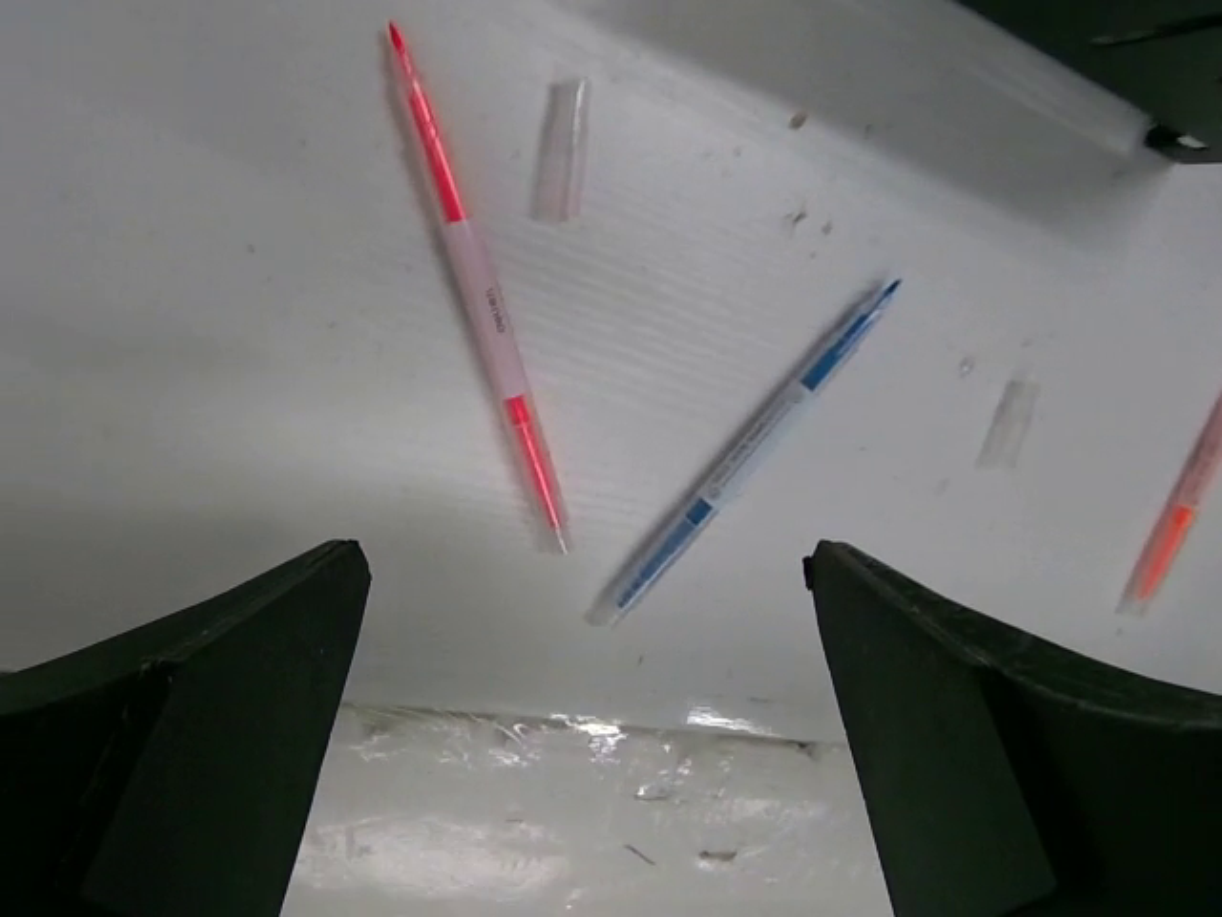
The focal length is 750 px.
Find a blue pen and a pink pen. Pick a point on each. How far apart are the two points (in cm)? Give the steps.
Blue pen: pixel (749, 449), depth ≈ 24.7 cm
Pink pen: pixel (468, 256), depth ≈ 19.8 cm
Offset in the image plane ≈ 9.7 cm
Depth offset = 24.7 - 19.8 = 4.9 cm
Distance = √(offset in the image plane² + depth offset²) = √(9.7² + 4.9²) = 10.9 cm
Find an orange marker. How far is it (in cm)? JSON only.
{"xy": [1165, 543], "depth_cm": 33.5}
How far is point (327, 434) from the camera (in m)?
0.20
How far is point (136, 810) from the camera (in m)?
0.08
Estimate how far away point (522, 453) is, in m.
0.22
